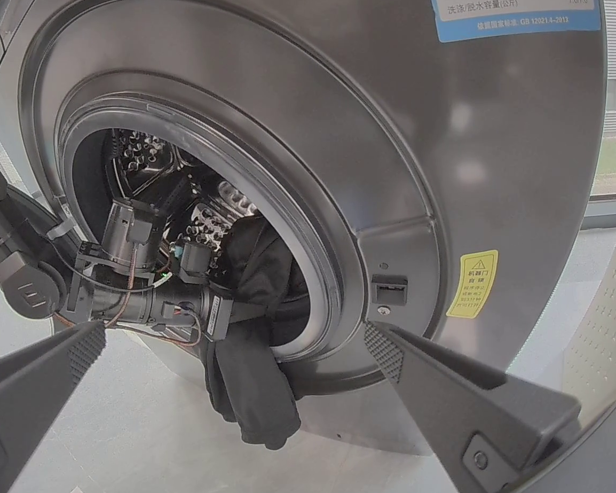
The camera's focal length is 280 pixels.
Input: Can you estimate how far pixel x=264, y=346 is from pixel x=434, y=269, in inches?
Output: Approximately 8.1 in.
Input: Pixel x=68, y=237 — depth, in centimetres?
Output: Approximately 28.2 cm.
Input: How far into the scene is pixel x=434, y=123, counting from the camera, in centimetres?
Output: Approximately 9.8 cm.
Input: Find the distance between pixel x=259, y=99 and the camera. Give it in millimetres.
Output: Approximately 113 mm.
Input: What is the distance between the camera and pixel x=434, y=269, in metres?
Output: Approximately 0.151 m.
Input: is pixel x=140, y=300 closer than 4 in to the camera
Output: No.
